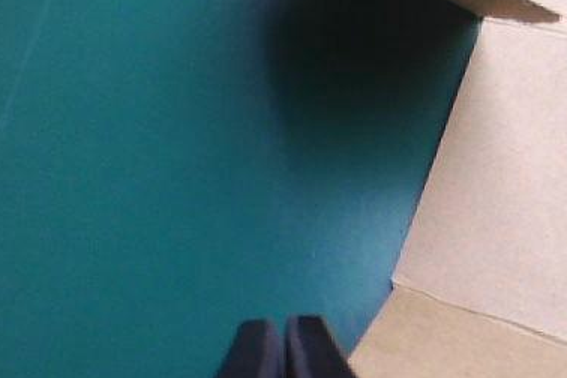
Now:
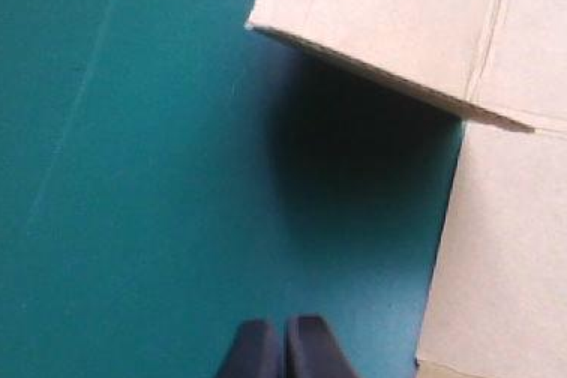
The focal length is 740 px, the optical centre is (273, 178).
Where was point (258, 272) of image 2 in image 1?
[253, 198]
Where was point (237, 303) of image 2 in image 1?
[230, 234]
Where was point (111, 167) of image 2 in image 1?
[86, 81]
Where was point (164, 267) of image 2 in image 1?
[147, 194]
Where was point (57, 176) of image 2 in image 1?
[26, 92]
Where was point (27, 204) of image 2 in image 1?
out of view
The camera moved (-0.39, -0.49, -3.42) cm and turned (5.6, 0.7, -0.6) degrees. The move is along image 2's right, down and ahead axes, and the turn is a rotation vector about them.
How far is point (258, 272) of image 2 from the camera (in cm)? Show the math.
Match in image 1: (253, 198)
Lens distortion: small
With the camera's turn undone = (253, 198) rotated by (-5.6, -0.7, 0.6) degrees = (243, 271)
Parallax in x = 243 - 258 = -15 px
Pixels from centre = 243 - 273 = -30 px
Depth = (focal length * move right - pixels from centre * move ahead) / parallax = (740 * (-0.39) - (-30) * (-3.42)) / (-15) = (-288.6 - 102.6) / (-15) = -391.2 / (-15) = 26.1 cm
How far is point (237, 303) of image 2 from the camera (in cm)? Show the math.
Match in image 1: (230, 234)
Lens distortion: small
With the camera's turn undone = (230, 234) rotated by (-5.6, -0.7, 0.6) degrees = (219, 307)
Parallax in x = 219 - 237 = -18 px
Pixels from centre = 219 - 273 = -54 px
Depth = (focal length * move right - pixels from centre * move ahead) / parallax = (740 * (-0.39) - (-54) * (-3.42)) / (-18) = (-288.6 - 184.68) / (-18) = -473.28 / (-18) = 26.3 cm
